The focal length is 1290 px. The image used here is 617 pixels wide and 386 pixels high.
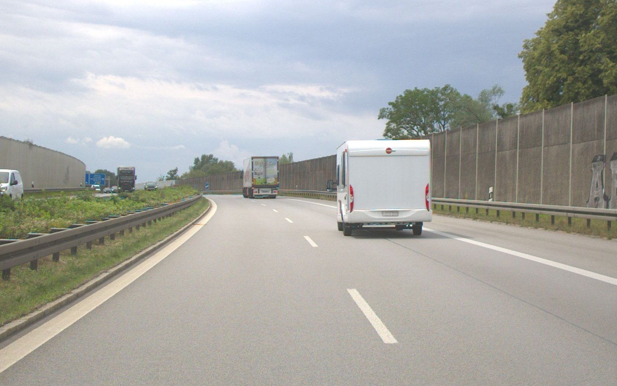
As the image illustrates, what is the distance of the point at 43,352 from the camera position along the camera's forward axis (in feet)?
38.0

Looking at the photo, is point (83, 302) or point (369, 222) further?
point (369, 222)

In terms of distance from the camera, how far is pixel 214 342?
12218 millimetres

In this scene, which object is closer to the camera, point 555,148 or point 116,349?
point 116,349

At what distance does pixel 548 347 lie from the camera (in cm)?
1177

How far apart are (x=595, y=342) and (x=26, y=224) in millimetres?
10309

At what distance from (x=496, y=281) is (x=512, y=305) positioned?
3487mm

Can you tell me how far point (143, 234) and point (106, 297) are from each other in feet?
46.1

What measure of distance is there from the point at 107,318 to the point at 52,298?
1.20 metres

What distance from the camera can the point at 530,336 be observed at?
40.9 ft

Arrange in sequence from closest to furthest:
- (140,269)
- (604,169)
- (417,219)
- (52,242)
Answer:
(52,242) < (140,269) < (417,219) < (604,169)

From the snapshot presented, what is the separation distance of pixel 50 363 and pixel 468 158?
185 ft

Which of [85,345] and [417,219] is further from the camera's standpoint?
[417,219]

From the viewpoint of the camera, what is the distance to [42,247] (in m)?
16.5

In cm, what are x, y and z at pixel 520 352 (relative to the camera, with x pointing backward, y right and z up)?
(-1142, 188, -140)

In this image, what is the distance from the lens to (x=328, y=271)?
21511mm

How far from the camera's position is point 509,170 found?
56928mm

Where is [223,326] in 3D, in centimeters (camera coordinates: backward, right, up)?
(-1362, -90, -140)

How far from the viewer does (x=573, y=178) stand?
4674cm

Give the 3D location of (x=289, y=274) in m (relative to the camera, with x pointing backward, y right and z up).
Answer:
(-21.07, -0.31, -1.32)

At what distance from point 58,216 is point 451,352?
44.0 feet

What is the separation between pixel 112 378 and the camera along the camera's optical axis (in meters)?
10.0

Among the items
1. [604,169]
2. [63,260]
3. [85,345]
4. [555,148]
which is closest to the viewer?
[85,345]
